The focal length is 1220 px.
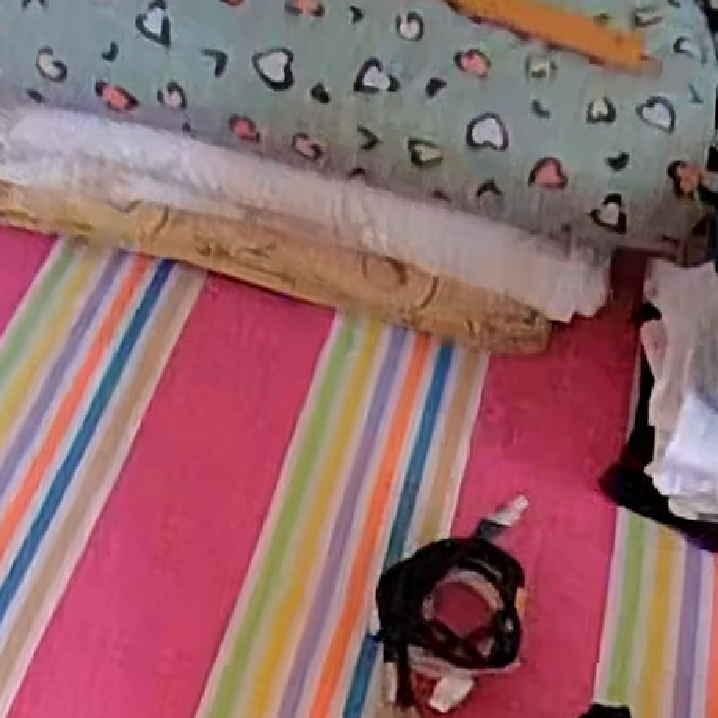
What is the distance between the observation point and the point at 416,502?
89.5 centimetres

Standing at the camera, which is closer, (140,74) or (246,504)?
(140,74)

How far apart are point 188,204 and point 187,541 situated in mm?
255

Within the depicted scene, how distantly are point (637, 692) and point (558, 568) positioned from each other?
0.307ft

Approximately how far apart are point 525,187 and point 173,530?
372 millimetres

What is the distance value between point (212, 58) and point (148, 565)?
1.256 ft

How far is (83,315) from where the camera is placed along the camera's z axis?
2.865 ft

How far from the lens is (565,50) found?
0.76 metres

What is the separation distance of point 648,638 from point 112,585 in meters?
0.39

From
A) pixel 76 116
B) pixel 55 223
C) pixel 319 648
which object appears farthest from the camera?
pixel 55 223

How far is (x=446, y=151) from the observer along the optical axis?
2.439 ft

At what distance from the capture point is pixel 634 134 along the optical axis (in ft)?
2.45

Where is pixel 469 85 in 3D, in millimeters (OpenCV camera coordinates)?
(67, -165, 739)

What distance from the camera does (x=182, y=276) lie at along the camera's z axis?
869 mm

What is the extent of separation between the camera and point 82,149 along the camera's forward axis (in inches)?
31.72

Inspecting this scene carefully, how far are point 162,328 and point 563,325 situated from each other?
286 millimetres

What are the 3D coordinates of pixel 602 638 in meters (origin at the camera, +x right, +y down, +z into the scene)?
(0.158, 0.182, 0.787)

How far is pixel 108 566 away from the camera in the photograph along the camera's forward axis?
90.5 cm

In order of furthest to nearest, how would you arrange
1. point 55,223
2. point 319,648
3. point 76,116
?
point 55,223
point 76,116
point 319,648

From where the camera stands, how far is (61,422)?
0.89 meters

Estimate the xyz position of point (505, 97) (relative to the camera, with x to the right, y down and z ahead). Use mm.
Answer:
(89, -158, 743)

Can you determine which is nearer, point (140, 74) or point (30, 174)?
point (140, 74)
